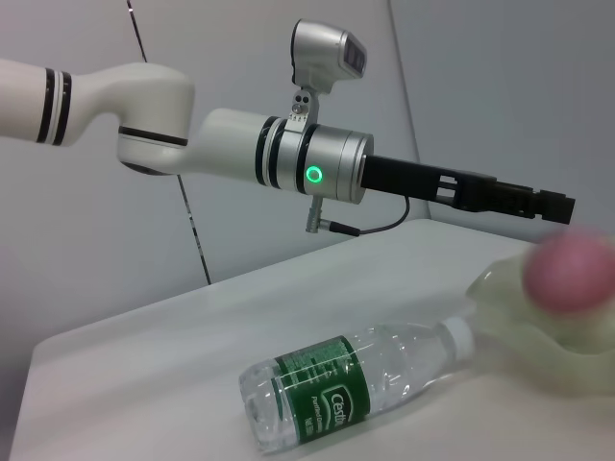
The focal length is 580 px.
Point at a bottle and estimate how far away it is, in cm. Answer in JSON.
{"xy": [304, 394], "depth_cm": 39.5}
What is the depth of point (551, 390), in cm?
41.2
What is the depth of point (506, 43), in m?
0.673
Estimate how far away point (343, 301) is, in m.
0.666
